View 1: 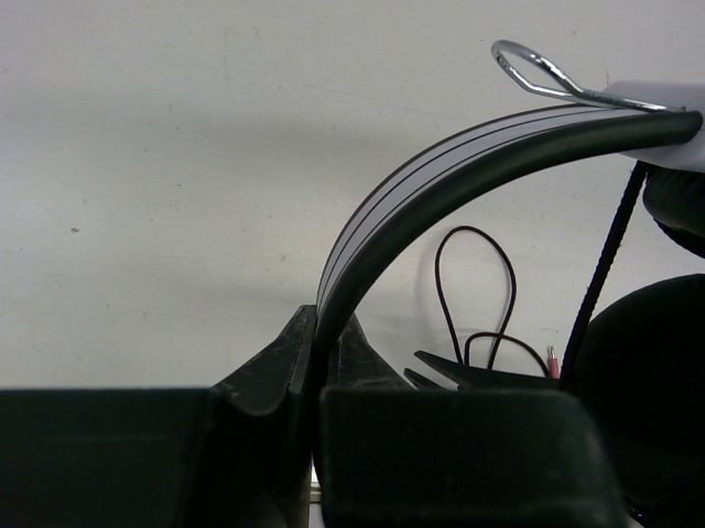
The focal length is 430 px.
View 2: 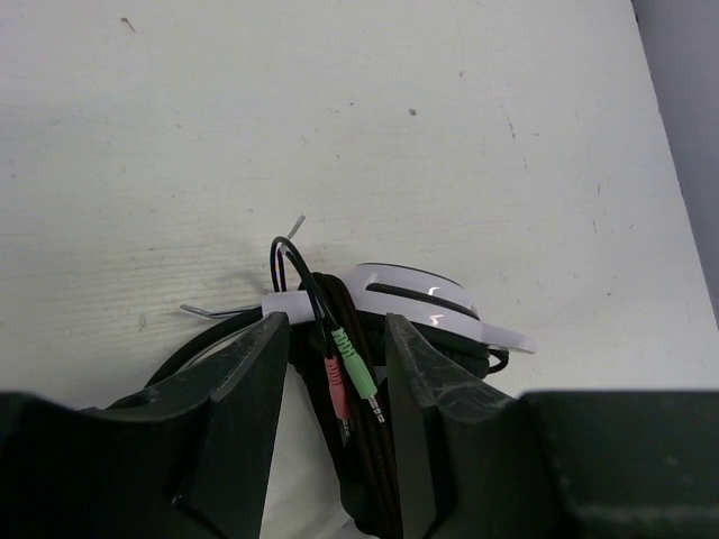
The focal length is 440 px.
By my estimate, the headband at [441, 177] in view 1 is 4 in from the camera.
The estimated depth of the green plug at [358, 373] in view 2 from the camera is 8 in.
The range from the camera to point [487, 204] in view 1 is 19 in.
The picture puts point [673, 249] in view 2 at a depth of 20 in.
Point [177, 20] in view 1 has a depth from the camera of 18 in.
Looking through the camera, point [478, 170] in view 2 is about 15 in away.
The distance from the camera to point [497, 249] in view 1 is 19 in.
